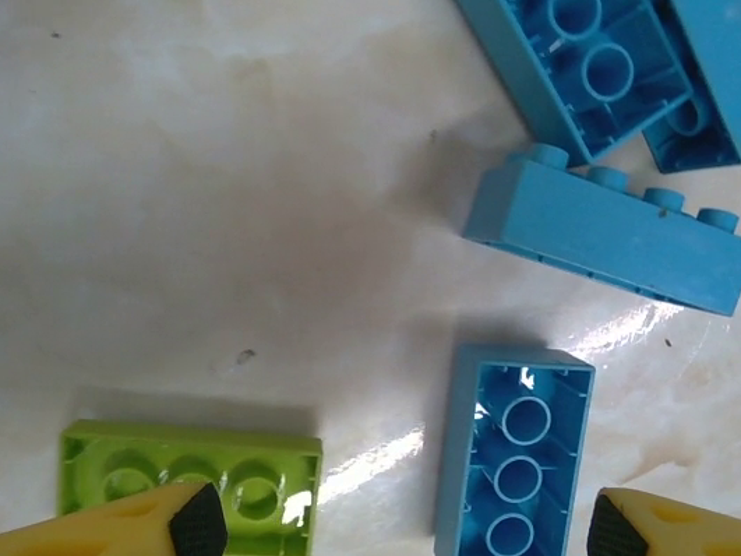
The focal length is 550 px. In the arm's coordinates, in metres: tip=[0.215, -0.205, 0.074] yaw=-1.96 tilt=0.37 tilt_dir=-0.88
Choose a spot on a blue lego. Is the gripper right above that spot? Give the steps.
Blue lego: pixel (512, 468)
Spot straight below the gripper: (365, 403)
Gap right in the picture ≈ 0.039 m
Gap up in the picture ≈ -0.015 m
Picture right, in the arm's axes = (cos(yaw), sin(yaw)) = (cos(-1.96), sin(-1.96)) = (-0.379, -0.925)
Picture up, in the arm's axes = (-sin(yaw), cos(yaw)) = (0.925, -0.379)
Move = gap right × picture right + gap up × picture up = 0.039 × (-0.379, -0.925) + (-0.015) × (0.925, -0.379) = (-0.029, -0.030) m
Target = tip + move = (0.215, -0.205) + (-0.029, -0.030) = (0.186, -0.235) m
Distance to move = √((-0.029)² + (-0.030)²) = 0.042 m
Lined up (within 0.02 m)? 0.042 ≥ 0.02, so no
